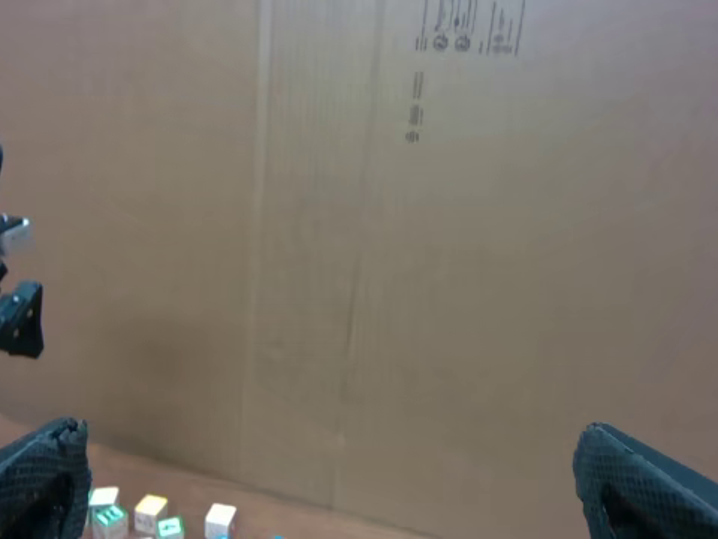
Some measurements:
point column 261, row 154 vs point column 498, row 38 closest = point column 498, row 38
point column 78, row 319 distance from viewpoint = 76.1 cm
point column 398, row 346 camera depth = 61.6 cm
point column 676, row 264/point column 649, row 467 closer to camera = point column 649, row 467
camera range to point column 103, row 289 = 73.0 cm
d(point column 103, row 289, point column 676, row 264) = 75.7 cm
